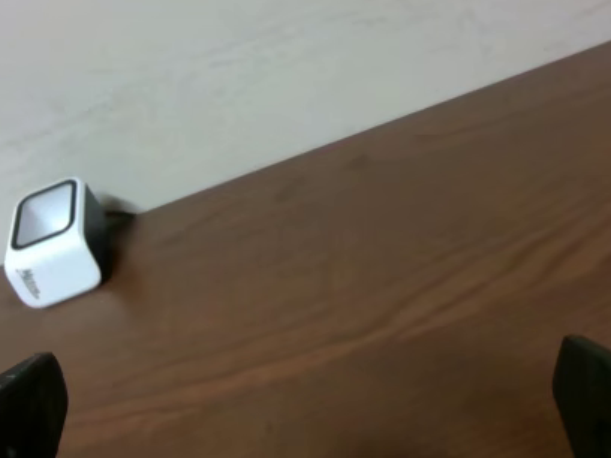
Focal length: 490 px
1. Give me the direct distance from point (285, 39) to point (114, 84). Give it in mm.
Roughly 201 millimeters.
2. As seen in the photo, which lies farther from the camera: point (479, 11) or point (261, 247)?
Point (479, 11).
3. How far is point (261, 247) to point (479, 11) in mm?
Roughly 369 millimeters.
